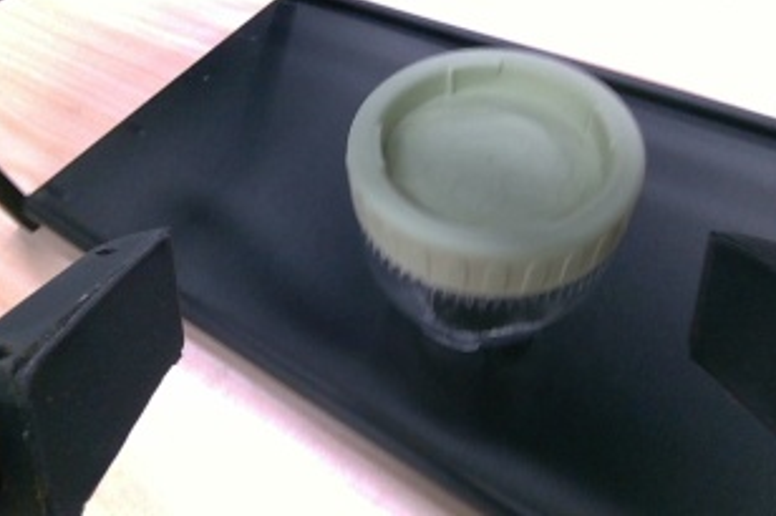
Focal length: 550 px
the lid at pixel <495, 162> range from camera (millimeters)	154
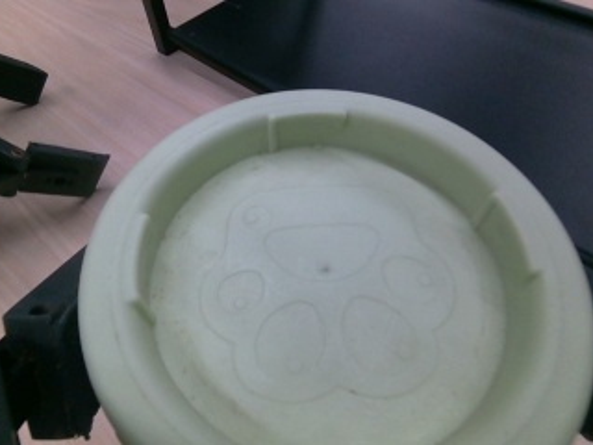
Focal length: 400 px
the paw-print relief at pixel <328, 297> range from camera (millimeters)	71
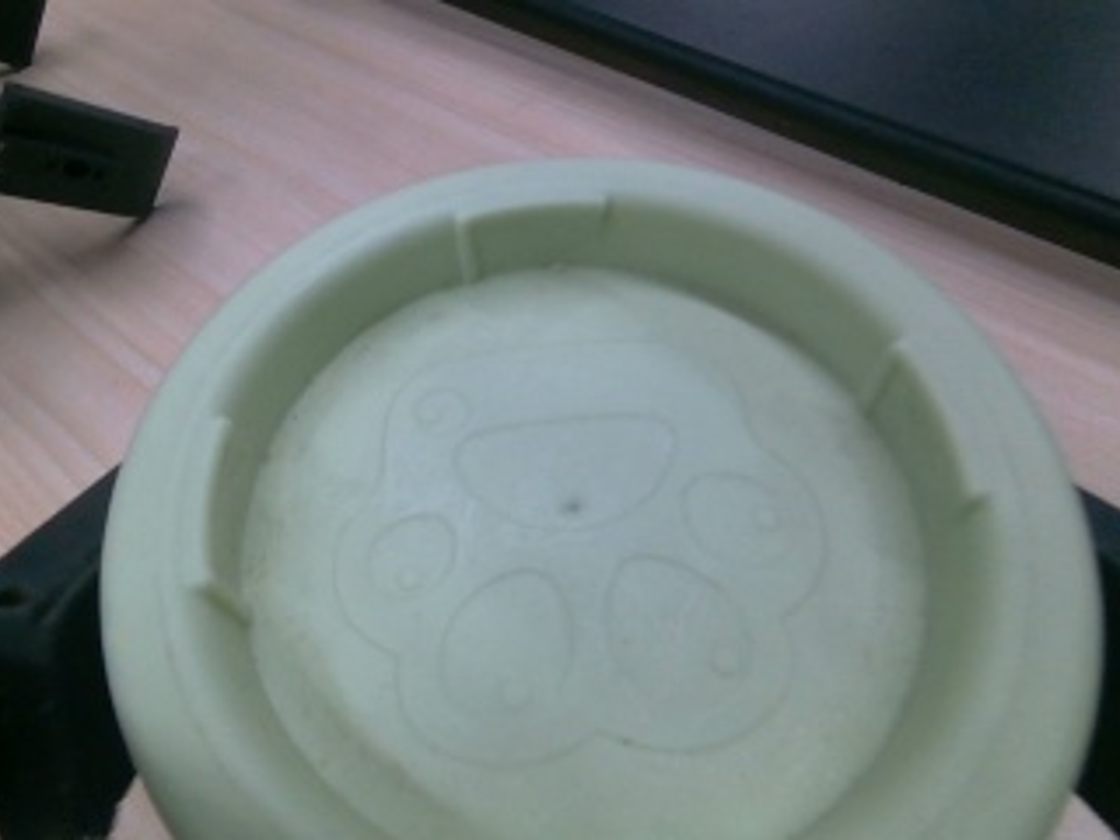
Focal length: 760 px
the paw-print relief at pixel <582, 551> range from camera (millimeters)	62
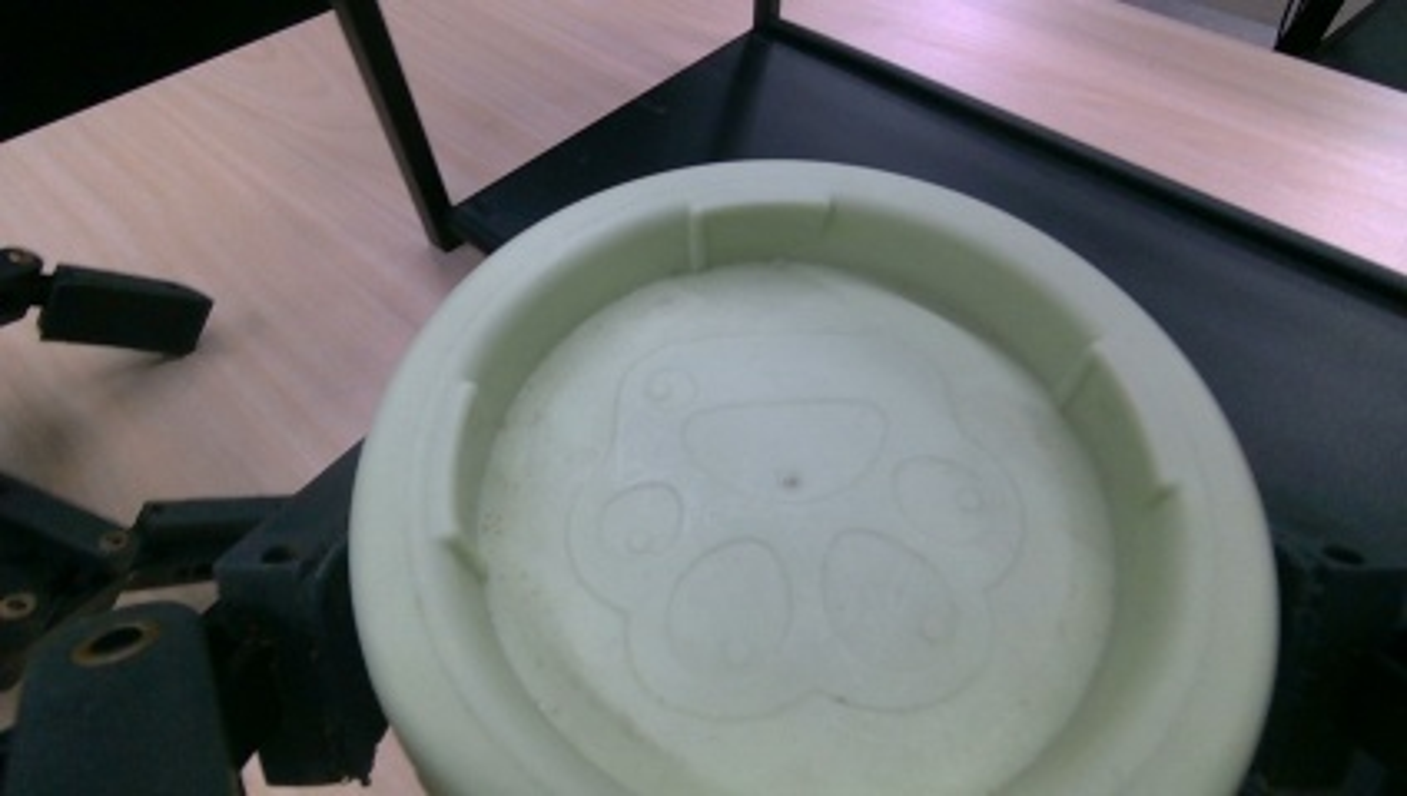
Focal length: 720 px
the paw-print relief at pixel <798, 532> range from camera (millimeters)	70
